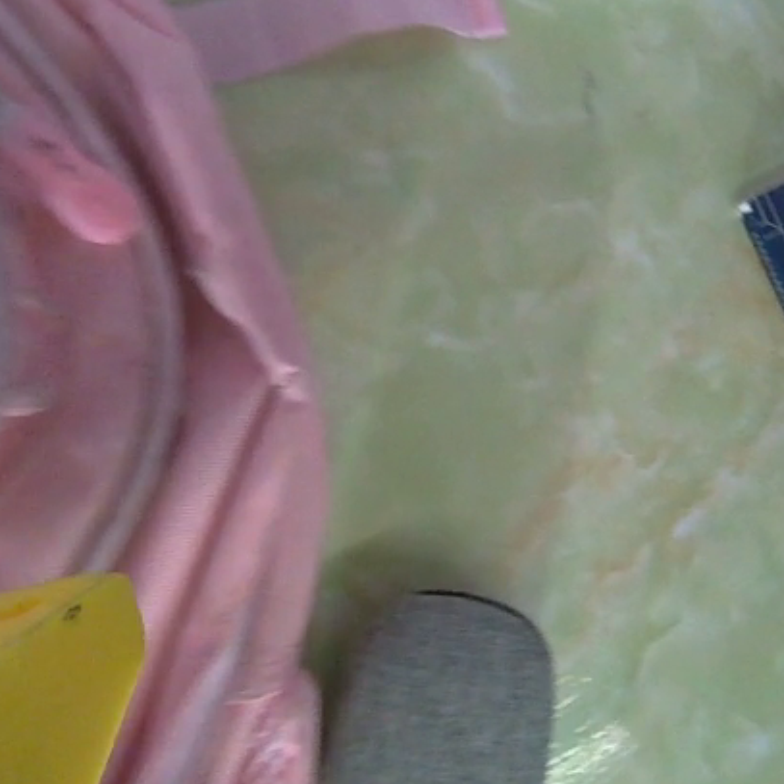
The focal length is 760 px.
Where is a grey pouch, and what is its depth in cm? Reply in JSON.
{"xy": [440, 700], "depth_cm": 19.3}
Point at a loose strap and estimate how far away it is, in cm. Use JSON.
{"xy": [336, 26], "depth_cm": 24.6}
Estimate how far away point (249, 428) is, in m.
0.16
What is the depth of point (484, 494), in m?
0.24
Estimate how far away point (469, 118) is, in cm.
26.4
